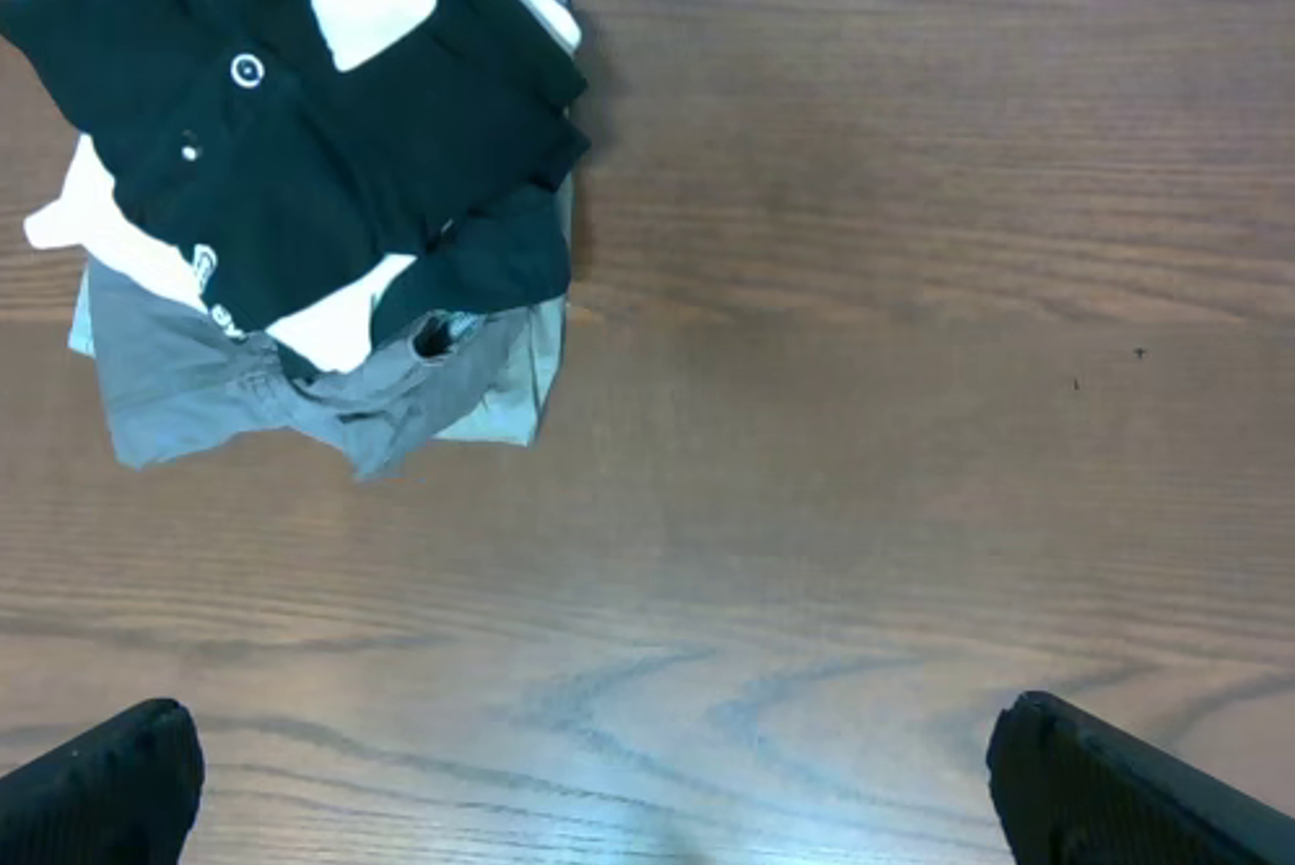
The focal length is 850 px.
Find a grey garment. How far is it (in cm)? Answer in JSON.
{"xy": [195, 388], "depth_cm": 43.4}
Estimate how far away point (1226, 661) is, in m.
0.420
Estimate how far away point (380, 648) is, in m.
0.475
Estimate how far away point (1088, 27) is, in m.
0.486
